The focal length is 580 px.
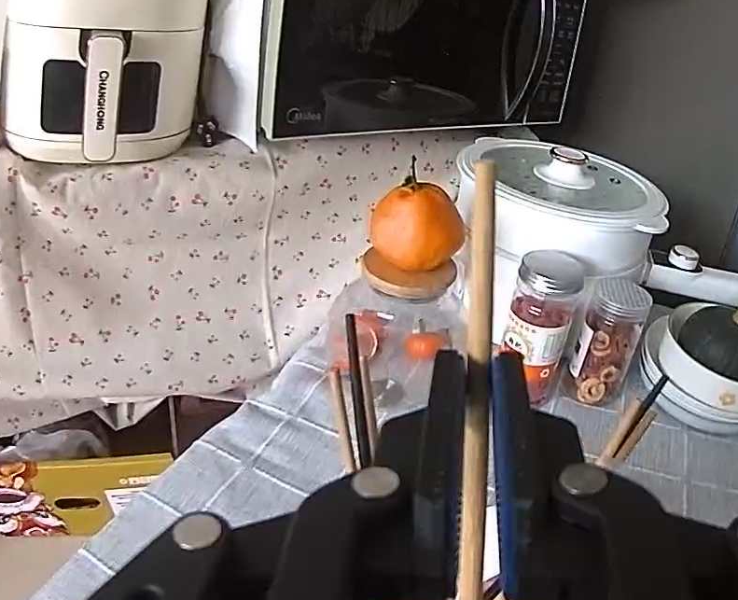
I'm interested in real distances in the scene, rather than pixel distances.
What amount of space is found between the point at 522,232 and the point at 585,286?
7.9 cm

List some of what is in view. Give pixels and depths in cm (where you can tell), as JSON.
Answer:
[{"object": "microwave", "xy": [408, 20], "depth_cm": 58.1}, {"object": "wooden chopstick", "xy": [475, 347]}]

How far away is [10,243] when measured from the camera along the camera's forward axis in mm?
515

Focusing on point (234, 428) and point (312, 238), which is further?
point (312, 238)

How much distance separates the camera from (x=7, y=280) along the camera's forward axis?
525 mm

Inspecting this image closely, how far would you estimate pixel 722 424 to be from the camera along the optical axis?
1.582ft

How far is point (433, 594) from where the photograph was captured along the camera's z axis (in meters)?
0.07

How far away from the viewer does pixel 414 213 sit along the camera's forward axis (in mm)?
454

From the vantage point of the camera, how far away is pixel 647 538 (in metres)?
0.07

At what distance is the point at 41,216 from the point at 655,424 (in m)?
0.66

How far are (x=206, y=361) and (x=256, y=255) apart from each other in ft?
0.46

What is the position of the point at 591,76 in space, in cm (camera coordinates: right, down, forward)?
(38.2, -38.9, 89.0)

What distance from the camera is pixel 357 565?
7.1cm

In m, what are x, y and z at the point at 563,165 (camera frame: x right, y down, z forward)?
(0.202, -0.139, 0.562)

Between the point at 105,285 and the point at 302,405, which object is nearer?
the point at 302,405

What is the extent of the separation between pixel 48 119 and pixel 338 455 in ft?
1.40

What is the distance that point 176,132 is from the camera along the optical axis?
0.60m

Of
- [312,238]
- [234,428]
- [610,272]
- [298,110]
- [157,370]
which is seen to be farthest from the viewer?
[312,238]
